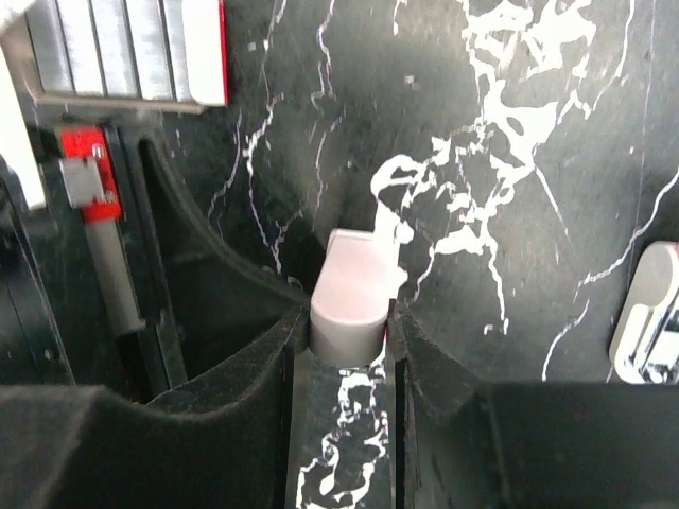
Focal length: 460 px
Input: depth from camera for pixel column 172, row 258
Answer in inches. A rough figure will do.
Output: roughly 5 inches
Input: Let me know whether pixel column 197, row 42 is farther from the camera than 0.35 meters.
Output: no
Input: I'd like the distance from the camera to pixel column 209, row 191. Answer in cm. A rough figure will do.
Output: roughly 20 centimeters
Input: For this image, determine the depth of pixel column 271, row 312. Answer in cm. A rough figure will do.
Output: roughly 17 centimeters
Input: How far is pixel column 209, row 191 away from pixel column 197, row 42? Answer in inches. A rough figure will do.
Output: roughly 2 inches
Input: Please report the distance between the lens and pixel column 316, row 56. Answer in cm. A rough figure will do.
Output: roughly 17 centimeters
